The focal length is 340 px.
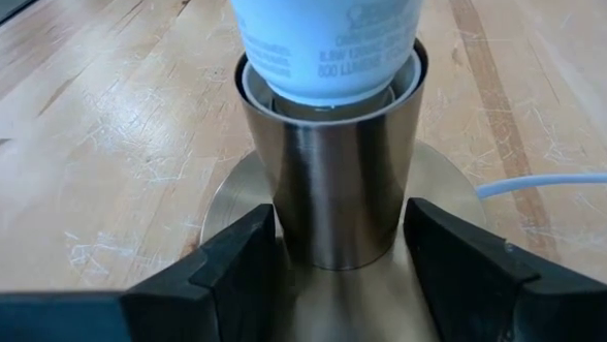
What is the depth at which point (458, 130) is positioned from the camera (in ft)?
0.484

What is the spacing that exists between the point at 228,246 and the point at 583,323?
6.3cm

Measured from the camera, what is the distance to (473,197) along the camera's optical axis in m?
0.113

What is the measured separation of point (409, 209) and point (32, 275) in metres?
0.139

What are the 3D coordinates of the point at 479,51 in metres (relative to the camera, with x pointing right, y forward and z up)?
(0.101, 0.185, 0.068)

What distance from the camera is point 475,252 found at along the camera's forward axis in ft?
0.230

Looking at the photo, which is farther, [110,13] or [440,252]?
[110,13]

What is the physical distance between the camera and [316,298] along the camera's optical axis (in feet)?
0.317

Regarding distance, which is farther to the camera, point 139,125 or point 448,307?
point 139,125

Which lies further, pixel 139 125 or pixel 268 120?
pixel 139 125

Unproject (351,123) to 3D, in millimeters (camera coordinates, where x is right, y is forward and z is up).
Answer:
(9, 62, 9)

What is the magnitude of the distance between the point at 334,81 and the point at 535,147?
120 mm

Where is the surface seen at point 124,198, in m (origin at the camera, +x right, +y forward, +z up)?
(-0.078, 0.145, -0.012)

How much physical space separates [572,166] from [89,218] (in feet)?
0.649

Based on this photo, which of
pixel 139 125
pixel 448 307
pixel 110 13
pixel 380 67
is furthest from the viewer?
pixel 110 13

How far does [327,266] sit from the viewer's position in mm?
100

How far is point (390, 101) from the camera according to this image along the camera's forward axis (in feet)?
0.231

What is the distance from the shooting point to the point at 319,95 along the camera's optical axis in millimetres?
63

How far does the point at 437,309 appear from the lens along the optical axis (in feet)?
0.289

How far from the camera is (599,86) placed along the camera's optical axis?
0.512 feet

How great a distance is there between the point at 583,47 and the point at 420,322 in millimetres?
186

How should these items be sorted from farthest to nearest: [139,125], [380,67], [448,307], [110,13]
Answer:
[110,13], [139,125], [448,307], [380,67]

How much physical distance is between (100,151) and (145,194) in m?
0.045
